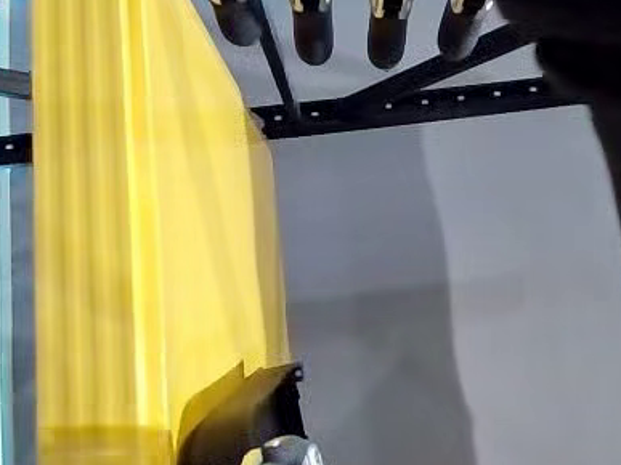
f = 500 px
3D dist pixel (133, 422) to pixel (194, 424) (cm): 5.2
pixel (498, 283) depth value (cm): 85.1
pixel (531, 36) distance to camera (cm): 5.8
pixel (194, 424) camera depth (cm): 28.7
